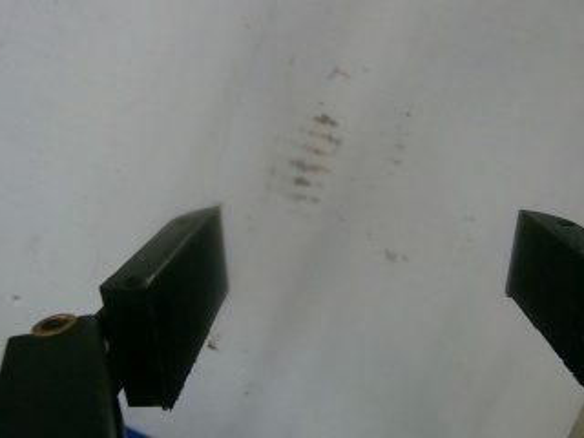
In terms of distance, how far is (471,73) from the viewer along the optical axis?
254 mm

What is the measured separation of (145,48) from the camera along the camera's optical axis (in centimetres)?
29.1

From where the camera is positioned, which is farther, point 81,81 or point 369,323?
point 81,81

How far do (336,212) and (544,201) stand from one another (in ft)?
0.46

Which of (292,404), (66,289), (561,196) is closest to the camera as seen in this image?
(561,196)

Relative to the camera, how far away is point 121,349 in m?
0.07

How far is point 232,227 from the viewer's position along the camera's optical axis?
28.7 cm

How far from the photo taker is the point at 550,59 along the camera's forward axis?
24.6cm

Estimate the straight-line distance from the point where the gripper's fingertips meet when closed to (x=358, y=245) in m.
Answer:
0.16

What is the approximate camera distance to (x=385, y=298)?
272mm

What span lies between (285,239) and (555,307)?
210 mm

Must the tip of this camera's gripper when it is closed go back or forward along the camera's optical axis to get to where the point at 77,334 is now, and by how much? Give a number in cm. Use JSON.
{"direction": "back", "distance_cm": 4.5}

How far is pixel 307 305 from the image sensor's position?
0.28m

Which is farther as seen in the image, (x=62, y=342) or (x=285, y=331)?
(x=285, y=331)

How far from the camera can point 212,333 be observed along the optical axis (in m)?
0.29

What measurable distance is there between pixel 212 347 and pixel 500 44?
0.29 metres

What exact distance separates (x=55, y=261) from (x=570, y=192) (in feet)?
1.22

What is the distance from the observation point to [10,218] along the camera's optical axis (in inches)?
12.42

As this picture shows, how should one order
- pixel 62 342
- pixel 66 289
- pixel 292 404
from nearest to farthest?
pixel 62 342 < pixel 292 404 < pixel 66 289

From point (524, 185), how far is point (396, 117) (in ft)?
0.32

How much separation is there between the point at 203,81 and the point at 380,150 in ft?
0.44

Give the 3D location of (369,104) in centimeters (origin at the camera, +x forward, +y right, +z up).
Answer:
(26.7, 5.3, 7.8)

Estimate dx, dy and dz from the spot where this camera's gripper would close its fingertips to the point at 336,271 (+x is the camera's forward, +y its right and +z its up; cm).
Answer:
(16.4, 1.2, -2.9)

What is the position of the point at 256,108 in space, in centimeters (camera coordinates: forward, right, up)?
(28.0, -2.4, 7.7)

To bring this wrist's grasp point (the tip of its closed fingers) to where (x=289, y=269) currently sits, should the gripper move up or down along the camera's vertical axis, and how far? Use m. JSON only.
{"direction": "down", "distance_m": 0.028}

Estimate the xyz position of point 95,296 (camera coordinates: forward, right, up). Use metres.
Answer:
(0.307, -0.144, -0.058)

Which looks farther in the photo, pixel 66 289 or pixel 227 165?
pixel 66 289
